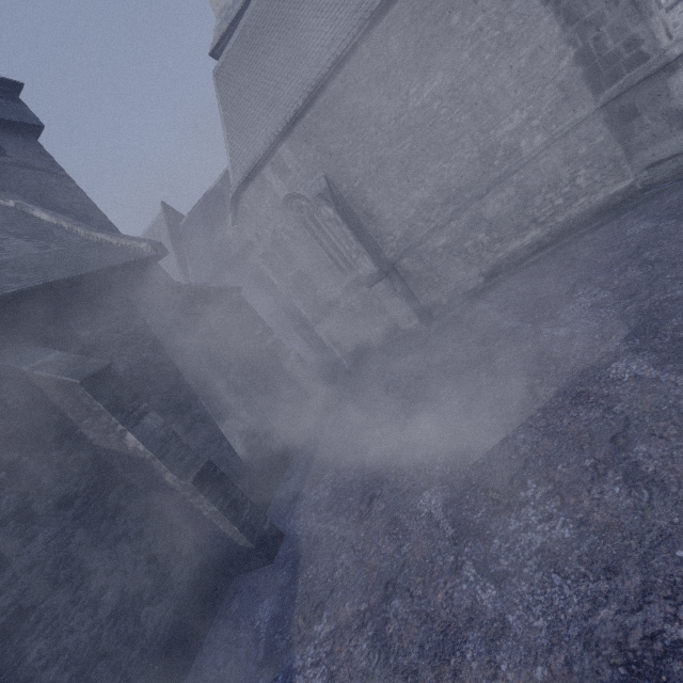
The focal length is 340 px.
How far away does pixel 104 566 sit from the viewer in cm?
556

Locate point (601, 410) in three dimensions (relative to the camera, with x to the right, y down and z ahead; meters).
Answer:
(3.37, 0.89, 4.43)

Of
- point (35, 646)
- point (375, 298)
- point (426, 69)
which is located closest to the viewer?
point (35, 646)

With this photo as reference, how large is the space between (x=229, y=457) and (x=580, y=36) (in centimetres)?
1254

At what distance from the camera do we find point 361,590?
468cm

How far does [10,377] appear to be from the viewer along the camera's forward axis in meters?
5.93

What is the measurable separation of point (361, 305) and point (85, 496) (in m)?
9.46

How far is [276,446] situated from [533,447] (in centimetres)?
706

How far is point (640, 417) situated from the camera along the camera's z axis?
4.00 meters

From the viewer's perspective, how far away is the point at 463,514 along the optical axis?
455cm

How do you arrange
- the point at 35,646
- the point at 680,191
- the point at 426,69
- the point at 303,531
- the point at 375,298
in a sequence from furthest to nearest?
1. the point at 375,298
2. the point at 426,69
3. the point at 680,191
4. the point at 303,531
5. the point at 35,646

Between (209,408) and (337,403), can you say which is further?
(337,403)

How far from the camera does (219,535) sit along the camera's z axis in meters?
6.55

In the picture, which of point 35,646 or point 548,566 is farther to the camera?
point 35,646

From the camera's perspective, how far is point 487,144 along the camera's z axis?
918 cm

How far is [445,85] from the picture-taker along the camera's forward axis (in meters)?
8.88

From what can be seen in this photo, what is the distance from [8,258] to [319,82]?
29.3 ft

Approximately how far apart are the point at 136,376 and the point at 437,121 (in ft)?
33.0

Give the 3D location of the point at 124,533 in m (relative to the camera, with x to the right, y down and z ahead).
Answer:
(-3.82, 3.37, 6.01)

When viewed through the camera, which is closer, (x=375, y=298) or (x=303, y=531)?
(x=303, y=531)

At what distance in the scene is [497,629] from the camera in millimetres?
3266

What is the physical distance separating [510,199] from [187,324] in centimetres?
973

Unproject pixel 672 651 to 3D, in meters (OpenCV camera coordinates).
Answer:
(2.38, 2.22, 2.45)
